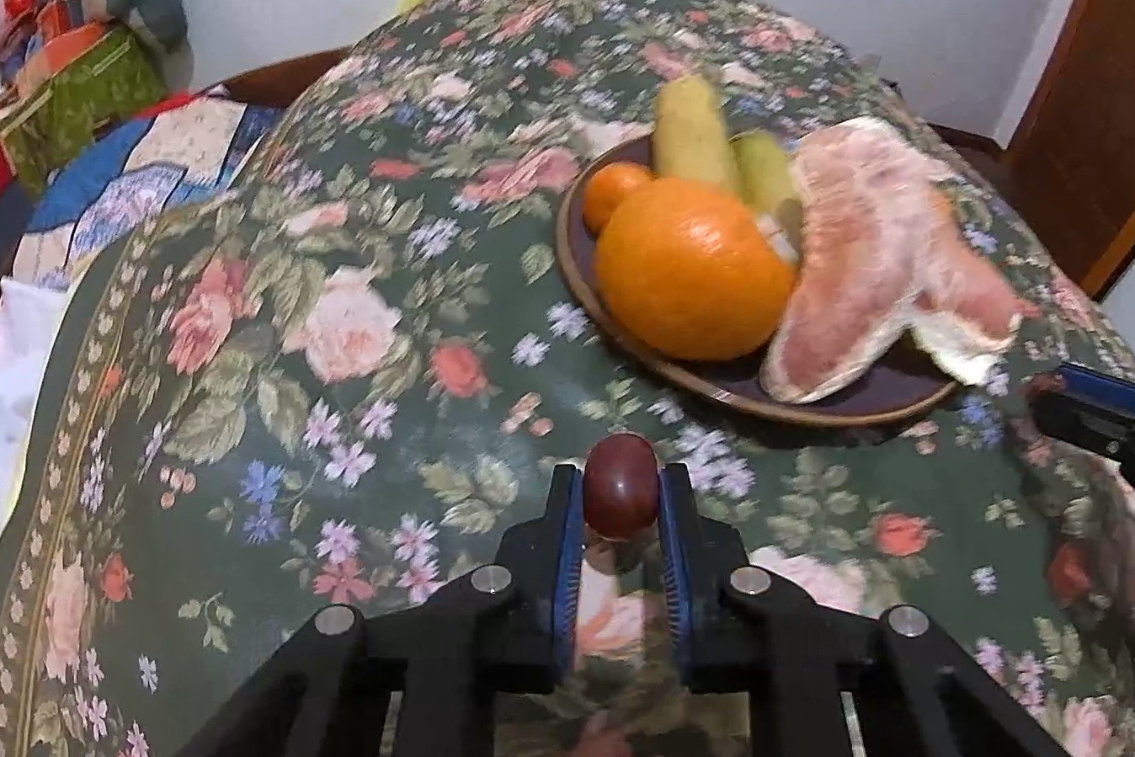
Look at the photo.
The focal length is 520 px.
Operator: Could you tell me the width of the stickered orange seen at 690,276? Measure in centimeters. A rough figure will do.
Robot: 6 cm
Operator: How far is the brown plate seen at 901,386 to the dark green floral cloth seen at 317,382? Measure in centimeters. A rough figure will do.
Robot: 20 cm
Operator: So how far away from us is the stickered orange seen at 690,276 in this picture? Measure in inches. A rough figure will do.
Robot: 6 in
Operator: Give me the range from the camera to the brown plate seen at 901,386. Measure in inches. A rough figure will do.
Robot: 7 in
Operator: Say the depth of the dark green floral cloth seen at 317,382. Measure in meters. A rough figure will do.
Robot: 0.15 m
